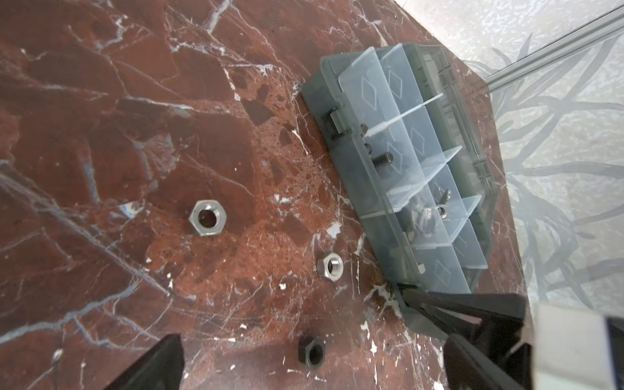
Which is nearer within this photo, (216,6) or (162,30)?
(162,30)

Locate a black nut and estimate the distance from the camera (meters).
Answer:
[311,352], 0.219 meters

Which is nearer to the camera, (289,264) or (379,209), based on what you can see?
(289,264)

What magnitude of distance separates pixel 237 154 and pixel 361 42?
256 mm

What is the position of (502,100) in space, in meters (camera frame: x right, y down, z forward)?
(0.512, -0.238, 0.692)

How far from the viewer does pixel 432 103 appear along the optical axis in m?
0.37

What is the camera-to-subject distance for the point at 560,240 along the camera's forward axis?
0.57 meters

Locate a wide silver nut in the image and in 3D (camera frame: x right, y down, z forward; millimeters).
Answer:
(207, 217), at (-78, 16, 195)

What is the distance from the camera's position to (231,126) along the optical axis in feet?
0.73

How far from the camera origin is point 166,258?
17.4 cm

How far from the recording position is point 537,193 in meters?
0.61

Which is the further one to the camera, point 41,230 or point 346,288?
point 346,288

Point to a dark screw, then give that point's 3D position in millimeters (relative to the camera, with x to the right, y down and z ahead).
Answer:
(383, 160), at (80, -35, 288)

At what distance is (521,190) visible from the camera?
0.64m

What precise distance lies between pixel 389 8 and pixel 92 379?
1.777ft

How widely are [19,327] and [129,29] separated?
185 mm

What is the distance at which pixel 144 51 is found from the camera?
0.637 ft

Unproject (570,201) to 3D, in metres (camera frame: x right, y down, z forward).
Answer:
(0.579, 0.014, 0.566)

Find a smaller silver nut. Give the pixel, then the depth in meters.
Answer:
[333,266], 0.252 meters

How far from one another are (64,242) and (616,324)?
257mm

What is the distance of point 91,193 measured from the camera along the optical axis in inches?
6.27
